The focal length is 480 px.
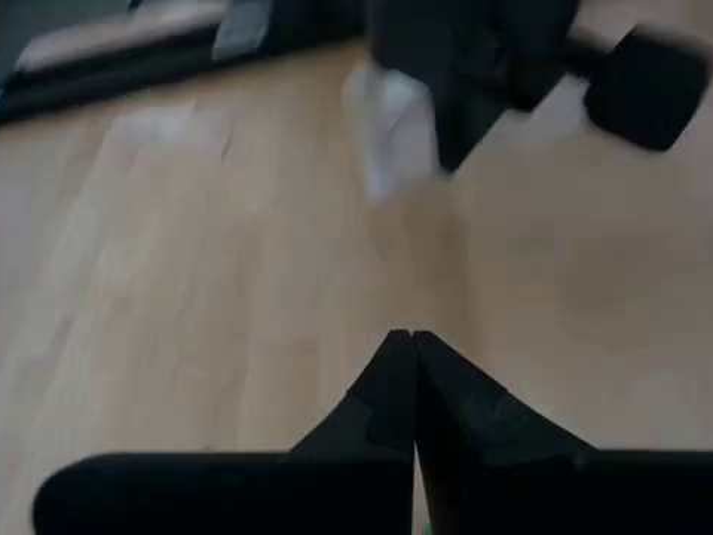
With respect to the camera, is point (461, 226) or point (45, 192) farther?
point (45, 192)

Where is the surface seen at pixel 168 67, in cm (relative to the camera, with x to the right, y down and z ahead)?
(-17.7, -18.8, 45.6)

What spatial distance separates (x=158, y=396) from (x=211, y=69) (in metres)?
0.315

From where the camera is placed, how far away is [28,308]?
1.119ft

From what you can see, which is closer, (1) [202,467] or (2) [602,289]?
(1) [202,467]

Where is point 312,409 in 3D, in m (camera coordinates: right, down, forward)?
(-0.022, 0.072, 0.245)

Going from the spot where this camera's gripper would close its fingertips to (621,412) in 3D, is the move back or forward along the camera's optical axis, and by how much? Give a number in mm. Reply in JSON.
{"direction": "forward", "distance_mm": 99}

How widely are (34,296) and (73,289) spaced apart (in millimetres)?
33

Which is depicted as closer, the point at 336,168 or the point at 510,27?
the point at 510,27

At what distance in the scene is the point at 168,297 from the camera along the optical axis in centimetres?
31.3

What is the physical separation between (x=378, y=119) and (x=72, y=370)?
26.7 centimetres

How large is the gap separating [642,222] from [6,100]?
0.586 meters

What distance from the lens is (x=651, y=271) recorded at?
241 mm

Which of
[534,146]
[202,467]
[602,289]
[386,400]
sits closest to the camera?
[202,467]

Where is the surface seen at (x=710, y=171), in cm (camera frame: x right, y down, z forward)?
(20.0, -5.4, 26.5)

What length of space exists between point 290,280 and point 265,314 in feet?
0.086

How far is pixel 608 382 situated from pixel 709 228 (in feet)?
0.347

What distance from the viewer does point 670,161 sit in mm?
276

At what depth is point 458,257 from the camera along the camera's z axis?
27.4 centimetres

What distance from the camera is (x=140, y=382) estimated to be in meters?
0.281

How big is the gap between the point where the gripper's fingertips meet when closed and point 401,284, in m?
0.166

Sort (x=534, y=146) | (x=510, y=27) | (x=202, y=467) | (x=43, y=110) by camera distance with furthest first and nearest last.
(x=43, y=110), (x=534, y=146), (x=510, y=27), (x=202, y=467)

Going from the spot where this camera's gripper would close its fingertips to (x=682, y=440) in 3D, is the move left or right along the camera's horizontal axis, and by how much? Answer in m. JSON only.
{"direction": "right", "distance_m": 0.124}

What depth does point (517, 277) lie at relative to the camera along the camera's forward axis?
0.846ft

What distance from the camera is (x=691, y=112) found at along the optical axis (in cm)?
17.7

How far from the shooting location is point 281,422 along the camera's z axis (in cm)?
24.5

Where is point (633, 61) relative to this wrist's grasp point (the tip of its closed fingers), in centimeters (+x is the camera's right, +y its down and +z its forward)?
(9.5, -10.0, 7.4)
